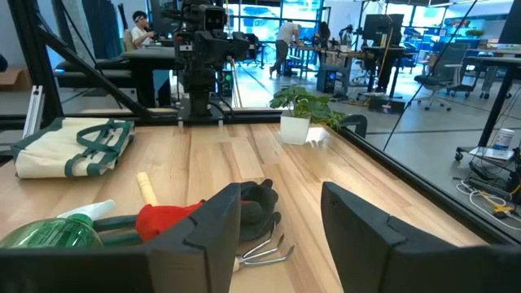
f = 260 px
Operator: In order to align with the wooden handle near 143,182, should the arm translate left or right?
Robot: Left
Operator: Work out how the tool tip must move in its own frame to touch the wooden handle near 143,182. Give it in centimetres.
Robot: 16.6 cm left, 11.3 cm down, 21.9 cm forward
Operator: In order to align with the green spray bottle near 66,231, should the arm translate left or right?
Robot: Left
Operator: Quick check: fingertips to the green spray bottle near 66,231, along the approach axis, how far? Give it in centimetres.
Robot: 10.3 cm
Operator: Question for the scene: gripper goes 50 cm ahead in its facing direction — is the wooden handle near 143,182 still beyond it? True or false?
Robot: False
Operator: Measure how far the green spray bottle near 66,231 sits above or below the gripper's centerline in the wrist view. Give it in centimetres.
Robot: 10.2 cm down
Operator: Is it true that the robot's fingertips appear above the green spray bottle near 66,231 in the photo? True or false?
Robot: True
